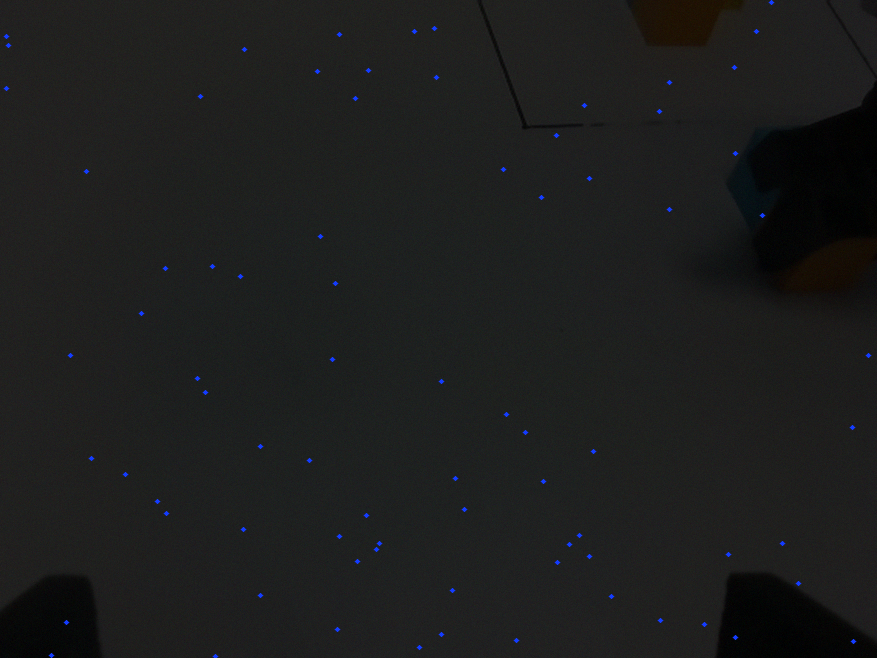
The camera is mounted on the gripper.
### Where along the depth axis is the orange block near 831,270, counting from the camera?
~466 millimeters

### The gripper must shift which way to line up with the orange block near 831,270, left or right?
Right

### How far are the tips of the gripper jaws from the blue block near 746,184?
~437 millimeters

